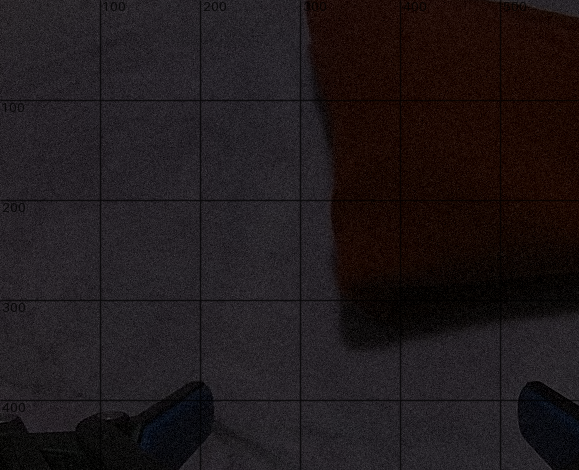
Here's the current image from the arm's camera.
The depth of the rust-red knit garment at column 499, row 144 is 22 centimeters.
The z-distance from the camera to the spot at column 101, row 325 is 28 centimeters.
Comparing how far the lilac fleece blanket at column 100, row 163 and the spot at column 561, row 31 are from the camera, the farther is the lilac fleece blanket at column 100, row 163.
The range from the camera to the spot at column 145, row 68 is 42 centimeters.
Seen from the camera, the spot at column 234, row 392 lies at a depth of 23 centimeters.
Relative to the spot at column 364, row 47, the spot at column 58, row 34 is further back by 25 centimeters.
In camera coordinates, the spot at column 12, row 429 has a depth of 8 centimeters.
